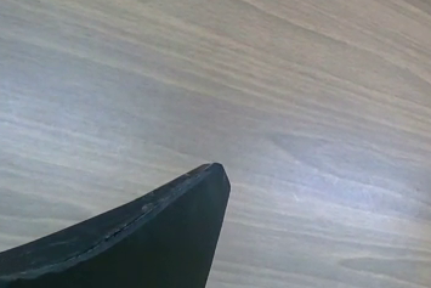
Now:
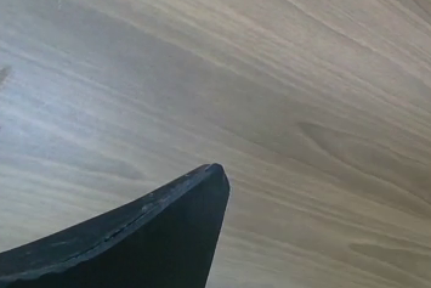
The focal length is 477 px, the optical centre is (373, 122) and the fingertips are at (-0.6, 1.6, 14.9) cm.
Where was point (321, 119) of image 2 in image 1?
[294, 128]
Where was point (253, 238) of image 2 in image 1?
[227, 268]
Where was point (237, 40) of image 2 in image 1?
[188, 53]
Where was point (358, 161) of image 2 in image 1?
[342, 168]
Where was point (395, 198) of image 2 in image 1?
[388, 204]
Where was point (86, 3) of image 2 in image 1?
[6, 33]
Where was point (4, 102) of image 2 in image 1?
out of view
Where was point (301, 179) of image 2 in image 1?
[277, 196]
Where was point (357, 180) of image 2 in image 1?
[342, 190]
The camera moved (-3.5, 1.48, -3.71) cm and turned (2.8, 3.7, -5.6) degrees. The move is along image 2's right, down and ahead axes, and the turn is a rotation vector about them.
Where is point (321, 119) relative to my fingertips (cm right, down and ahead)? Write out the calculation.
In image 1: (294, 128)
Lens distortion: small
With the camera's turn undone = (294, 128) rotated by (-2.8, -3.7, 5.6) degrees = (261, 142)
Shift in x = 261 - 321 = -60 px
Pixels from centre = 261 - 373 = -112 px
Depth = (focal length * move right - pixels from centre * move ahead) / shift = (477 * (-3.5) - (-112) * (-3.71)) / (-60) = (-1669.5 - 415.52) / (-60) = -2085.02 / (-60) = 34.8 cm
Right of the camera = (x - centre x) * depth / focal length = (321 - 373) * 34.8 / 477 = -3.8 cm
Down from the camera = (y - centre y) * depth / focal length = (119 - 122) * 34.8 / 477 = -0.2 cm
Offset = (right, down, depth) - fingertips = (-3.8, -0.2, 34.8) - (-0.6, 1.6, 14.9) = (-3.2, -1.8, 19.9) cm
Between the fingers? no
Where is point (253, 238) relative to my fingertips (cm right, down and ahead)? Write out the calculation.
In image 1: (227, 268)
Lens distortion: small
With the camera's turn undone = (227, 268) rotated by (-2.8, -3.7, 5.6) degrees = (175, 280)
Shift in x = 175 - 253 = -78 px
Pixels from centre = 175 - 373 = -198 px
Depth = (focal length * move right - pixels from centre * move ahead) / shift = (477 * (-3.5) - (-198) * (-3.71)) / (-78) = (-1669.5 - 734.58) / (-78) = -2404.08 / (-78) = 30.8 cm
Right of the camera = (x - centre x) * depth / focal length = (253 - 373) * 30.8 / 477 = -7.7 cm
Down from the camera = (y - centre y) * depth / focal length = (238 - 122) * 30.8 / 477 = 7.5 cm
Offset = (right, down, depth) - fingertips = (-7.7, 7.5, 30.8) - (-0.6, 1.6, 14.9) = (-7.1, 5.9, 15.9) cm
Between the fingers? no
